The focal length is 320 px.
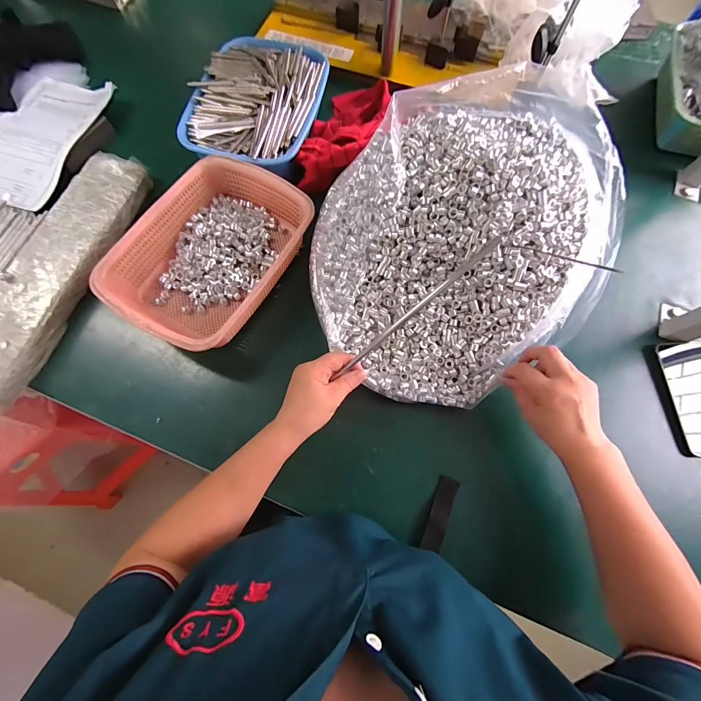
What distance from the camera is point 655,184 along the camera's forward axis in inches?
23.71

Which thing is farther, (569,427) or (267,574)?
(569,427)

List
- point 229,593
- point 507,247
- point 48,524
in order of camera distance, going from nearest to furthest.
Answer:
point 229,593
point 507,247
point 48,524

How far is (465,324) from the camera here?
1.493 ft

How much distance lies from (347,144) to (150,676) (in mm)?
621

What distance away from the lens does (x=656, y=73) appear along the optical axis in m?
0.650

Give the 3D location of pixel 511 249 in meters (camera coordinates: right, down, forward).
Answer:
(0.211, -0.133, 0.425)

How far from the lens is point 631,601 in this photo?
0.312 metres

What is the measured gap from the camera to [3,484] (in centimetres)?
68.6

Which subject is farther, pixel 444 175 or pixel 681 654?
pixel 444 175

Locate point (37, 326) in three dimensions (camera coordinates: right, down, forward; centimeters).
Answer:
(-45.1, -3.4, 46.6)

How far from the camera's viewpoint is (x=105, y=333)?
497mm

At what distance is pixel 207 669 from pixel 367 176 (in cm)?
52.6

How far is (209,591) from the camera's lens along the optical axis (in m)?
0.250

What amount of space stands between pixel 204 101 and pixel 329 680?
0.757m

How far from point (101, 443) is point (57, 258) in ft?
1.715

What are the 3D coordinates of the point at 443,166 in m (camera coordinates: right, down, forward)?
(0.125, -0.247, 0.435)

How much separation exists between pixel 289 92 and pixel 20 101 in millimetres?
560

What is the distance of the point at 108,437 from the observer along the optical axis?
2.678 ft

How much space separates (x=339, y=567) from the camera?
0.885 ft

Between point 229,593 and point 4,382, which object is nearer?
point 229,593

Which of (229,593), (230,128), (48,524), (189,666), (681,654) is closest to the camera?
(189,666)

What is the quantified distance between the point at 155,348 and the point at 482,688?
0.522m
